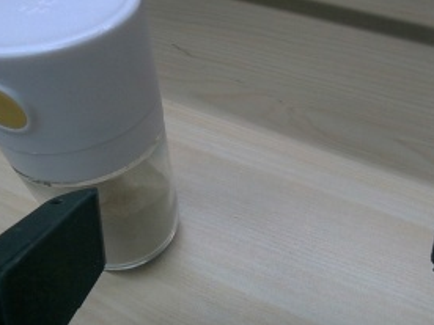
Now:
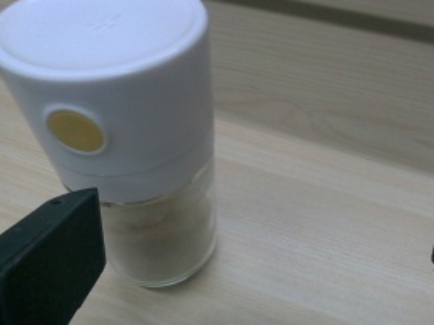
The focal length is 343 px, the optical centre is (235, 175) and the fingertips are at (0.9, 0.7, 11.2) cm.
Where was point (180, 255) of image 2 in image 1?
[132, 239]
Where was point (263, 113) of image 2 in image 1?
[243, 107]
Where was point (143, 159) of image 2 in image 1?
[72, 139]
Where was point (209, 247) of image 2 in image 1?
[168, 234]
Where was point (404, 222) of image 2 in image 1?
[372, 221]
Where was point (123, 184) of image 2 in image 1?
[56, 163]
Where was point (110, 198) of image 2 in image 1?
[48, 177]
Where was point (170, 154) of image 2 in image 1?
[101, 137]
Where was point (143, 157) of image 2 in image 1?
[72, 138]
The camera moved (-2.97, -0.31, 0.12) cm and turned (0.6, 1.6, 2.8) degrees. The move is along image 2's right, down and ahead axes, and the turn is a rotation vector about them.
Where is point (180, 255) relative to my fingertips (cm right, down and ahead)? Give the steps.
In image 1: (132, 239)
Lens distortion: small
Without the rotation = (132, 239) rotated by (-0.6, -1.6, -2.8) degrees = (125, 249)
Disparity in x = 125 - 180 = -55 px
Pixels from centre = 125 - 235 = -110 px
Depth = (focal length * move right - pixels from centre * move ahead) / disparity = (343 * (-2.97) - (-110) * 0.12) / (-55) = (-1018.71 - (-13.2)) / (-55) = -1005.51 / (-55) = 18.3 cm
Right of the camera = (x - centre x) * depth / focal length = (180 - 235) * 18.3 / 343 = -2.9 cm
Down from the camera = (y - centre y) * depth / focal length = (255 - 175) * 18.3 / 343 = 4.3 cm
Offset = (right, down, depth) - fingertips = (-2.9, 4.3, 18.3) - (0.9, 0.7, 11.2) = (-3.8, 3.6, 7.1) cm
Between the fingers? no
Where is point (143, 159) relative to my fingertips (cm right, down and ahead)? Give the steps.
In image 1: (72, 139)
Lens distortion: small
Without the rotation = (72, 139) rotated by (-0.6, -1.6, -2.8) degrees = (59, 150)
Disparity in x = 59 - 143 = -84 px
Pixels from centre = 59 - 235 = -176 px
Depth = (focal length * move right - pixels from centre * move ahead) / disparity = (343 * (-2.97) - (-176) * 0.12) / (-84) = (-1018.71 - (-21.12)) / (-84) = -997.59 / (-84) = 11.9 cm
Right of the camera = (x - centre x) * depth / focal length = (143 - 235) * 11.9 / 343 = -3.2 cm
Down from the camera = (y - centre y) * depth / focal length = (159 - 175) * 11.9 / 343 = -0.6 cm
Offset = (right, down, depth) - fingertips = (-3.2, -0.6, 11.9) - (0.9, 0.7, 11.2) = (-4.1, -1.3, 0.7) cm
Between the fingers? maybe
